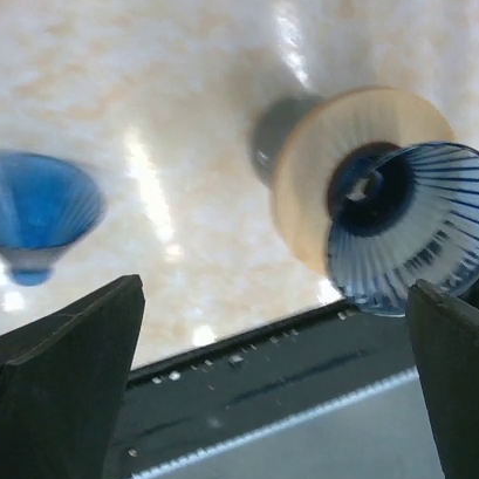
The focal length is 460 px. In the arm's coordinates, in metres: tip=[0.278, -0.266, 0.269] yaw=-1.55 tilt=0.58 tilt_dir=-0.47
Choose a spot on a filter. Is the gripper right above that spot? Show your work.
Filter: pixel (29, 203)
Spot straight below the gripper: (184, 151)
Error right in the image ≈ -0.122 m
Error up in the image ≈ -0.030 m
Image right, in the arm's axes = (cos(yaw), sin(yaw)) = (cos(-1.55), sin(-1.55)) = (0.021, -1.000)
Image up, in the arm's axes = (-sin(yaw), cos(yaw)) = (1.000, 0.021)
Move = error right × image right + error up × image up = -0.122 × (0.021, -1.000) + (-0.030) × (1.000, 0.021) = (-0.033, 0.121) m
Target = tip + move = (0.278, -0.266) + (-0.033, 0.121) = (0.245, -0.145) m
Length of the move = √((-0.033)² + 0.121²) = 0.125 m
Lined up (within 0.02 m)? 0.125 ≥ 0.02, so no
